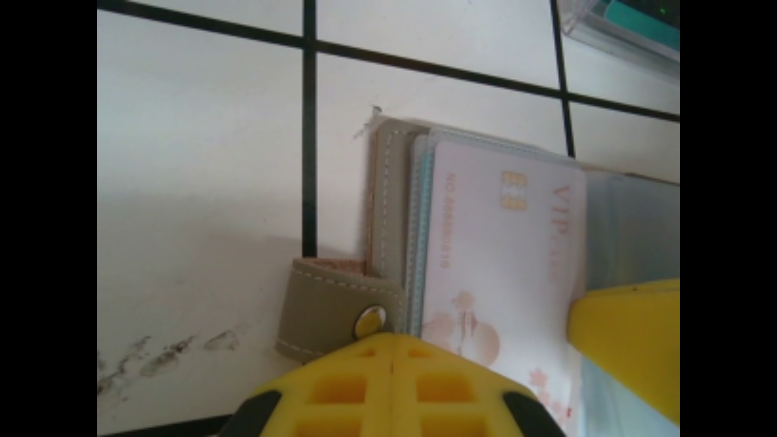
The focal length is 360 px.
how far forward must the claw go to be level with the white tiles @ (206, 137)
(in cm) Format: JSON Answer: {"result_cm": 2.1}
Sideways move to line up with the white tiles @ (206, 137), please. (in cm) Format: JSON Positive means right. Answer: {"right_cm": -4.7}
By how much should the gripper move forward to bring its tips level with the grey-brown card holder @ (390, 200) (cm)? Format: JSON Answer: {"result_cm": 2.7}
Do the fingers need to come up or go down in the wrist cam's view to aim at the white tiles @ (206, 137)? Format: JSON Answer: {"result": "up"}
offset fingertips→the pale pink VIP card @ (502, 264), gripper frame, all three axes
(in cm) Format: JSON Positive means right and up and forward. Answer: {"right_cm": 3.2, "up_cm": 1.4, "forward_cm": 1.9}
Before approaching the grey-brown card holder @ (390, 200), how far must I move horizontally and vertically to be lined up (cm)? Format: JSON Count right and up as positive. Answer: {"right_cm": 0.0, "up_cm": 3.1}
